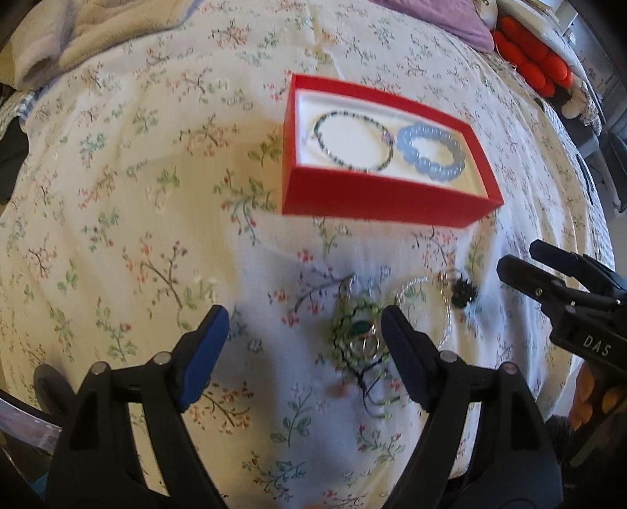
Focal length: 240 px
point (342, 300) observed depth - 16.1cm
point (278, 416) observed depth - 12.7cm
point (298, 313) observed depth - 15.3cm
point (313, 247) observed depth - 16.7cm
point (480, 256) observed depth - 19.2cm
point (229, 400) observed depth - 12.7cm
